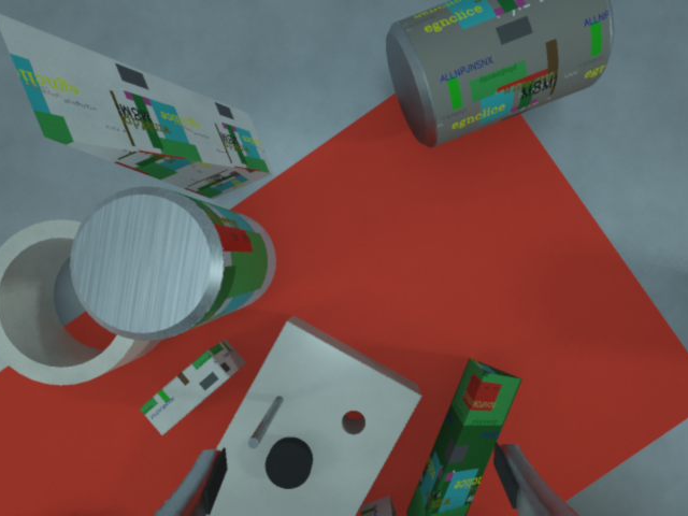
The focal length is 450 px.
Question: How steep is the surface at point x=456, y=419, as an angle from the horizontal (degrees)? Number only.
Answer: 90

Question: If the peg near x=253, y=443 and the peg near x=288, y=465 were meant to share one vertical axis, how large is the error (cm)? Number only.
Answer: 3.8

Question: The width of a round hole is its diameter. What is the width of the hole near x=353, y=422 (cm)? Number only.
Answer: 1.5

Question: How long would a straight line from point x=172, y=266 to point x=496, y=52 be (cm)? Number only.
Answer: 19.1

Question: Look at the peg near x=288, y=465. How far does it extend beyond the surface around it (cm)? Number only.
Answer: 0.9

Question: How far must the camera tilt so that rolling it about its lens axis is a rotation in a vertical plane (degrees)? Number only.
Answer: 87

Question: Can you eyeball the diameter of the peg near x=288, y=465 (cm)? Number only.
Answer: 2.8

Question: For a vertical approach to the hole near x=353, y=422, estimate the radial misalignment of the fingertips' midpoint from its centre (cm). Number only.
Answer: 4.6

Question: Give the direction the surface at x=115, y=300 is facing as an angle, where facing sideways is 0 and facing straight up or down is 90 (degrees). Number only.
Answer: 90

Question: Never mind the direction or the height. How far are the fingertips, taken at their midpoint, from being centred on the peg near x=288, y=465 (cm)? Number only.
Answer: 8.3

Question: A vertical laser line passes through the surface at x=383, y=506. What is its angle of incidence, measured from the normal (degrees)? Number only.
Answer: 90

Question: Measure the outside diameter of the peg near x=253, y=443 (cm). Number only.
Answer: 0.5

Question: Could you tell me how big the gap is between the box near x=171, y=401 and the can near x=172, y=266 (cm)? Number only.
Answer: 2.1

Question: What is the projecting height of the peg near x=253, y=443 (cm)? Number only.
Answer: 6.6

